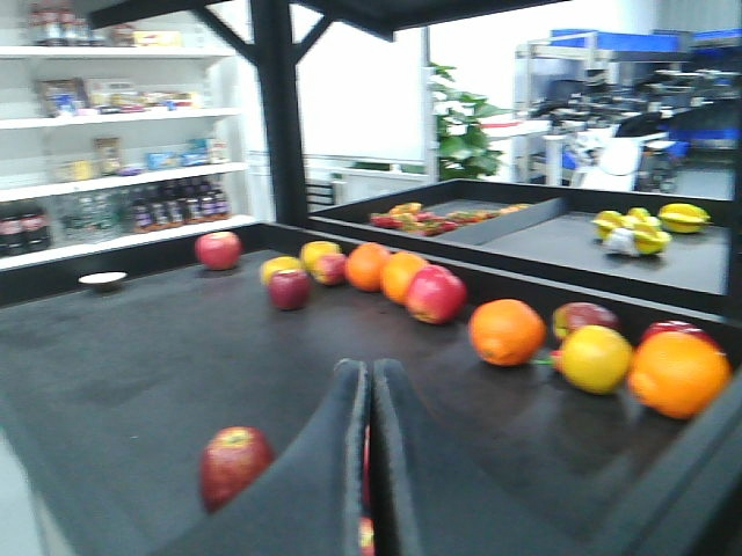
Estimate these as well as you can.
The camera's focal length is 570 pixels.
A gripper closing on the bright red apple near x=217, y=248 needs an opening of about ten centimetres.
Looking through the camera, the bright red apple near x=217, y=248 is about one hundred twenty-nine centimetres away.
